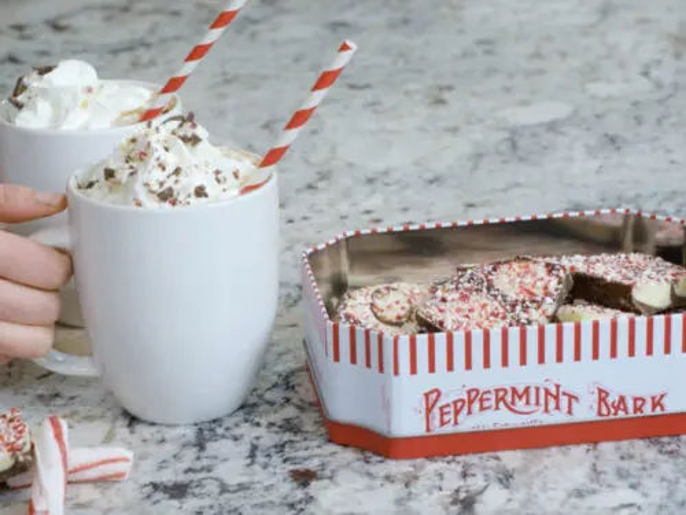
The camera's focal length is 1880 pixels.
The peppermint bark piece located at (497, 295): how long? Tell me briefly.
My estimate is 7.1 cm.

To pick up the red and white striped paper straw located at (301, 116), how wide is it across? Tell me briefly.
I'd estimate 0.6 cm.

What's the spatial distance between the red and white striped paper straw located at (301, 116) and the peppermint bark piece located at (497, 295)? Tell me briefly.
Estimated: 12.3 cm.

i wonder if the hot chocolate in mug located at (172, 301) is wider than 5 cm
yes

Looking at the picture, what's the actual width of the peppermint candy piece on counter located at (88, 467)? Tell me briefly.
It measures about 1.5 cm.

